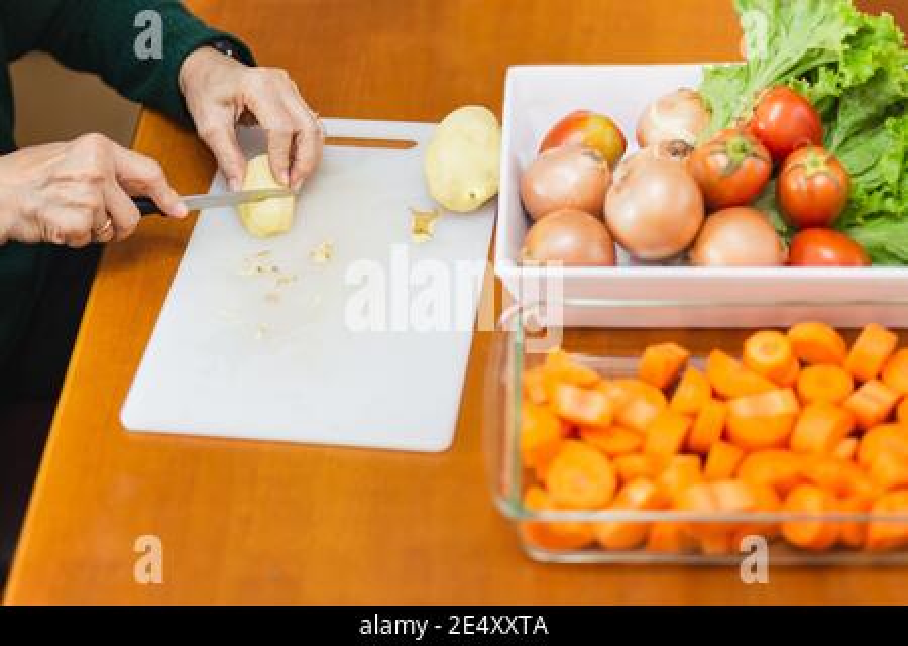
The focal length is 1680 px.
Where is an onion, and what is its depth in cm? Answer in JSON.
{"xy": [654, 208], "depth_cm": 118.3}
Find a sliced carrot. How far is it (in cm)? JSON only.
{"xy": [763, 418], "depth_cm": 111.0}
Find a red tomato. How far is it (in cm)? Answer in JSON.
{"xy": [588, 136], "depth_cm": 128.3}
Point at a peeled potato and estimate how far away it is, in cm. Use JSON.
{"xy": [465, 160], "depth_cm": 131.2}
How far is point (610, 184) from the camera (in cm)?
123.2
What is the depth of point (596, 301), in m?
1.198
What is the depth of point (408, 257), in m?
1.315
